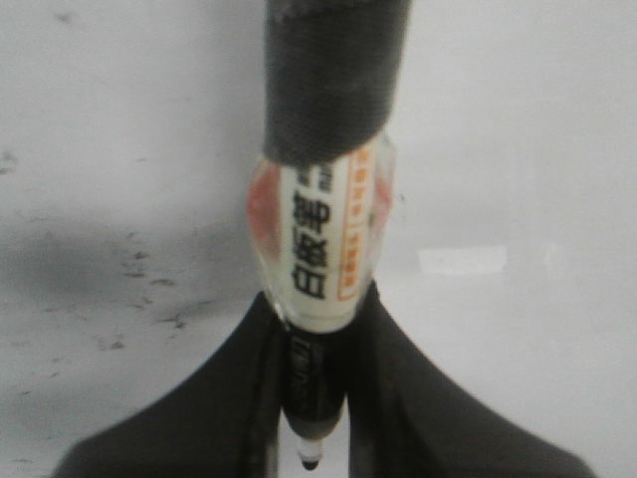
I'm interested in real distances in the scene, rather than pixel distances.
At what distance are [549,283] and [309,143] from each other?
0.386ft

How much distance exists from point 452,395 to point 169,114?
3.41 inches

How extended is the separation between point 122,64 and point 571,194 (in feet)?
0.401

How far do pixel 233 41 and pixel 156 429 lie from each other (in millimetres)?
79

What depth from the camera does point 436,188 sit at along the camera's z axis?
0.135m

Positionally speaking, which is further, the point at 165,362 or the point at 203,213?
the point at 165,362

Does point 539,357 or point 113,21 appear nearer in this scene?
point 113,21

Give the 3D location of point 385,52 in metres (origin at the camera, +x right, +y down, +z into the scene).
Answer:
(0.009, -0.023, 0.070)

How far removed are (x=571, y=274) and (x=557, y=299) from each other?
1.1 centimetres

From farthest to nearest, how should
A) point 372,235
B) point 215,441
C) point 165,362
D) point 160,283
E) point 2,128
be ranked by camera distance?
point 165,362
point 160,283
point 2,128
point 372,235
point 215,441

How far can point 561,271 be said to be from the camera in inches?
6.14

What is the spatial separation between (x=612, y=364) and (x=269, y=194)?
162 millimetres

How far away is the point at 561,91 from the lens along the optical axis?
0.397ft

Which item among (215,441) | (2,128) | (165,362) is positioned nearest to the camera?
(215,441)

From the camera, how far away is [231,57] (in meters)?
0.110

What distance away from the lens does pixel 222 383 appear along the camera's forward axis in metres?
0.079

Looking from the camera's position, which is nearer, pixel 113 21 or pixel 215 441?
pixel 215 441

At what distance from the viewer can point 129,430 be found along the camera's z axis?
6.4 cm

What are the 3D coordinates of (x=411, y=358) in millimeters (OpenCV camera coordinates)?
(17, 26, 89)

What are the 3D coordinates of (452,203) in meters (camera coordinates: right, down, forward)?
(0.038, -0.004, 0.138)

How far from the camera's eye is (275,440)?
3.86 inches

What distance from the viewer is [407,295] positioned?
158mm

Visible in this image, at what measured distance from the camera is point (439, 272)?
0.153 metres
